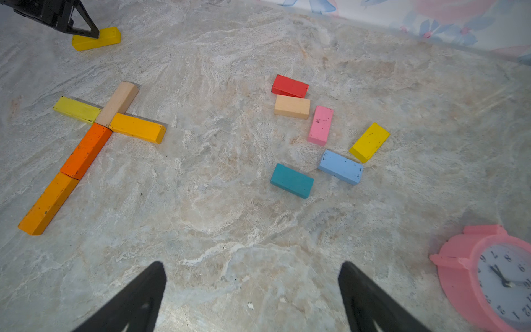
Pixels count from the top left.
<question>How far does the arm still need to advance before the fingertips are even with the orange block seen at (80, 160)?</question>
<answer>About 20.6 centimetres</answer>
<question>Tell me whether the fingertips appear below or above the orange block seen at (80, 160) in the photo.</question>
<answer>Below</answer>
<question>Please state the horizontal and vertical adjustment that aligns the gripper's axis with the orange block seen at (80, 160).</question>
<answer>28.1 centimetres to the left; 3.9 centimetres down</answer>
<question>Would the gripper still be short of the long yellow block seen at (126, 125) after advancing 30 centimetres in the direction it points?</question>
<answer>No</answer>
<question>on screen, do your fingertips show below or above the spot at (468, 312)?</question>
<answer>Above</answer>
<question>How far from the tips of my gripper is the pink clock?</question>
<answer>About 28.4 centimetres</answer>
